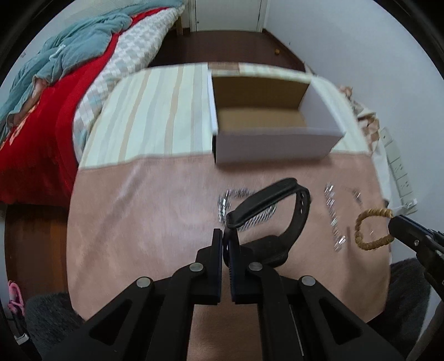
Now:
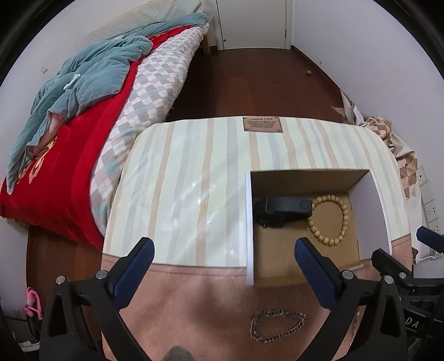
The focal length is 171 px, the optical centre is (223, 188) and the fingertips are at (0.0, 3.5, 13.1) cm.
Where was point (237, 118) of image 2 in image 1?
[203, 63]
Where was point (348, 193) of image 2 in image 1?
[299, 109]
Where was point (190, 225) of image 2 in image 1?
[161, 125]
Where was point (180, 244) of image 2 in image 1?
[151, 140]
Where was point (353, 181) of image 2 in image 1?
[300, 95]
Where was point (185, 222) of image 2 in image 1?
[156, 125]
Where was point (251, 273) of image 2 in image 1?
[215, 129]
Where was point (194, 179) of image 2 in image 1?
[166, 97]
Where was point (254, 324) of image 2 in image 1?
[222, 207]
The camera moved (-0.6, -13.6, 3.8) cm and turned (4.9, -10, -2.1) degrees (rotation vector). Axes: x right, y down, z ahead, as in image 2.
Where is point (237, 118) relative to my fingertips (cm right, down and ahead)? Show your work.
Match in image 1: (203, 63)
Lens distortion: too large to triangulate
Estimated depth ~ 32.5 cm
Right of the camera ~ 2.8 cm
Down from the camera ~ -14.3 cm
Offset = (right, down, depth) - fingertips = (2.8, -14.3, 32.5) - (0.0, 3.5, 13.1) = (2.8, -17.8, 19.4) cm
Would closing now pinch that exact spot? no
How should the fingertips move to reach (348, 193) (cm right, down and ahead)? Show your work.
Match in image 1: (299, 109)
Lens distortion: too large to triangulate
Estimated depth ~ 22.3 cm
Right of the camera ~ 20.5 cm
Down from the camera ~ 0.8 cm
Offset = (right, down, depth) - fingertips = (20.5, 0.8, 22.3) - (0.0, 3.5, 13.1) = (20.5, -2.7, 9.2) cm
Would closing now pinch that exact spot? no
